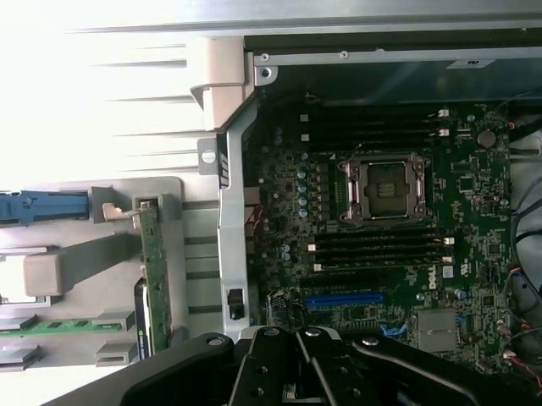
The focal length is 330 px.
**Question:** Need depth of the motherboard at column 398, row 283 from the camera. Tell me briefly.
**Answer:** About 36.6 cm.

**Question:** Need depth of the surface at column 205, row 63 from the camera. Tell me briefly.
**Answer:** About 20.5 cm.

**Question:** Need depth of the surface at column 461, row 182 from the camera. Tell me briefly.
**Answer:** About 36.5 cm.

